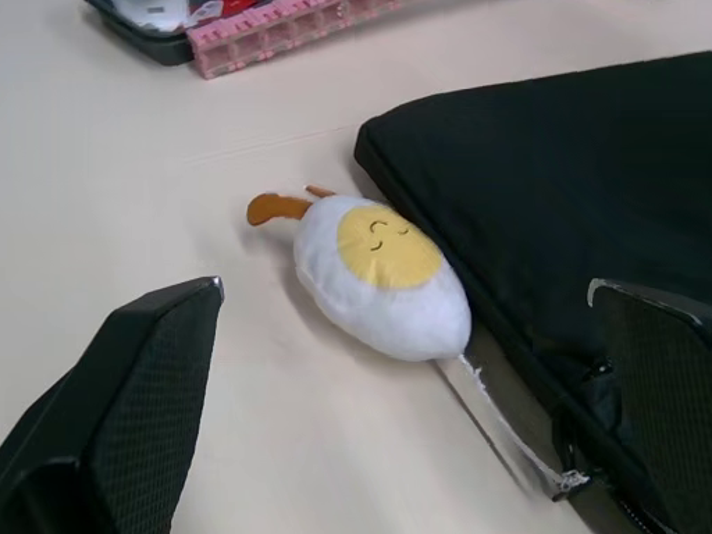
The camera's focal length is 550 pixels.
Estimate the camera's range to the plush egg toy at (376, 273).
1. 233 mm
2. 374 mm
1.
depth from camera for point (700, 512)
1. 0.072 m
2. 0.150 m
1.
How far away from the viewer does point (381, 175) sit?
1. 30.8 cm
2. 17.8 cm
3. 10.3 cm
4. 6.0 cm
1.
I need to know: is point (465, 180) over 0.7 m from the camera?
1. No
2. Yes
1.
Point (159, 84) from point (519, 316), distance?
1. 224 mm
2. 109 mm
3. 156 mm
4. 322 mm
4.
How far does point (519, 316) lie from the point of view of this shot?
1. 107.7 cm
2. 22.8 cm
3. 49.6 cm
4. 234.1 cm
2.
